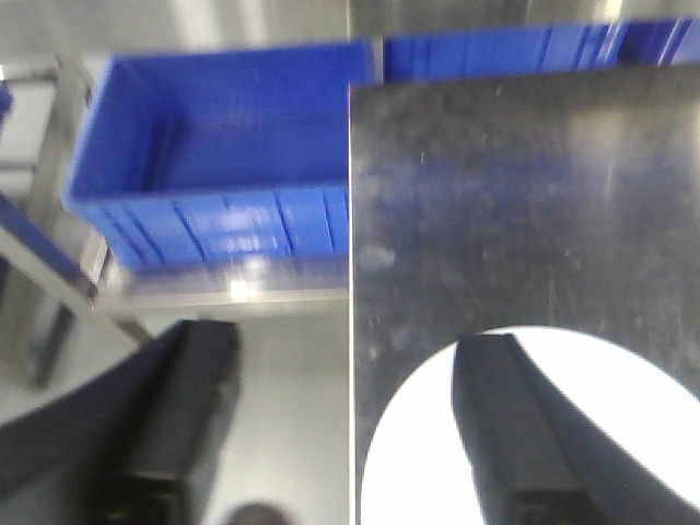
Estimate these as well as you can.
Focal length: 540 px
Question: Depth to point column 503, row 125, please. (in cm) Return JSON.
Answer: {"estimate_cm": 42.1}

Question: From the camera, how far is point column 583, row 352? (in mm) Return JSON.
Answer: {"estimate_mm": 287}

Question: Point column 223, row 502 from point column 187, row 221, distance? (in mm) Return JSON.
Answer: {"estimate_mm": 622}

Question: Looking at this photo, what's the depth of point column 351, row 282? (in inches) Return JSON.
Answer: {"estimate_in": 14.1}

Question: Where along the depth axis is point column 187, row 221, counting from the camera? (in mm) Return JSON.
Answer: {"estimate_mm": 776}

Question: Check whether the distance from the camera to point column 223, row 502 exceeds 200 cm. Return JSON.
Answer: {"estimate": false}

